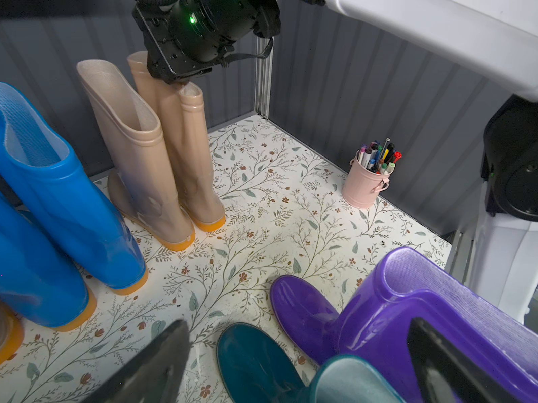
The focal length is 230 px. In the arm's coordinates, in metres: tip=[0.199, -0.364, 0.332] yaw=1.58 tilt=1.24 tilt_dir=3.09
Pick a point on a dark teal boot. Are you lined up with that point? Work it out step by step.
Dark teal boot: at (260, 375)
Going straight down, the gripper lands at: (257, 401)
Error right in the picture ≈ -0.002 m
Error up in the picture ≈ 0.020 m
Picture right, in the arm's axes = (cos(yaw), sin(yaw)) = (cos(1.58), sin(1.58)) = (-0.009, 1.000)
Picture up, in the arm's axes = (-sin(yaw), cos(yaw)) = (-1.000, -0.009)
Move = error right * picture right + error up * picture up = -0.002 * (-0.009, 1.000) + 0.020 * (-1.000, -0.009) = (-0.020, -0.002) m
Target = tip + move = (0.199, -0.364) + (-0.020, -0.002) = (0.179, -0.366) m
Distance to move = sqrt((-0.020)^2 + (-0.002)^2) = 0.02010 m
Lined up (within 0.02 m)? 0.02010 >= 0.02, so no
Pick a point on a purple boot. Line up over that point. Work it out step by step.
Purple boot: at (535, 381)
Going straight down, the gripper lands at: (257, 401)
Error right in the picture ≈ 0.163 m
Error up in the picture ≈ -0.007 m (measured in the arm's xy plane; from this camera angle, the point appears above the landing spot)
Picture right, in the arm's axes = (cos(yaw), sin(yaw)) = (cos(1.58), sin(1.58)) = (-0.009, 1.000)
Picture up, in the arm's axes = (-sin(yaw), cos(yaw)) = (-1.000, -0.009)
Move = error right * picture right + error up * picture up = 0.163 * (-0.009, 1.000) + (-0.007) * (-1.000, -0.009) = (0.006, 0.163) m
Target = tip + move = (0.199, -0.364) + (0.006, 0.163) = (0.205, -0.201) m
Distance to move = sqrt(0.006^2 + 0.163^2) = 0.163 m
Lined up to begin with (within 0.02 m)? 0.163 >= 0.02, so no
